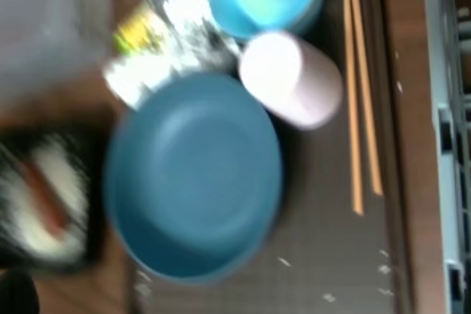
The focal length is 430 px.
> Suppose the image were accidentally flipped top-to-bottom. On which side of centre would the black tray at (312, 307) then be, right or left?
[a] right
[b] left
a
> If you stood where the camera is, facing the same way, which way, left or right, would you turn your head to look straight at the black tray at (312, 307)?
[a] left
[b] right
b
